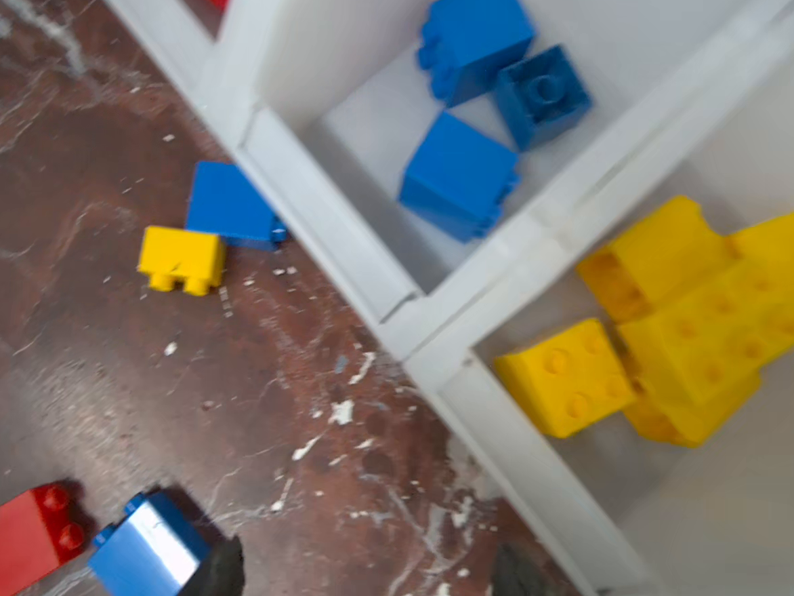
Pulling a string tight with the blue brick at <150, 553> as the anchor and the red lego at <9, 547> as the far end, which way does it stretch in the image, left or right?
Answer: left
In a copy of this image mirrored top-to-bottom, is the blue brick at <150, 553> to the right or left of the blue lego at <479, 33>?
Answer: left
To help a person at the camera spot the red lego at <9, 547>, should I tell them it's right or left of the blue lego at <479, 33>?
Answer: left
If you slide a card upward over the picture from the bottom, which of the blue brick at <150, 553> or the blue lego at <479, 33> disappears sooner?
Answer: the blue brick
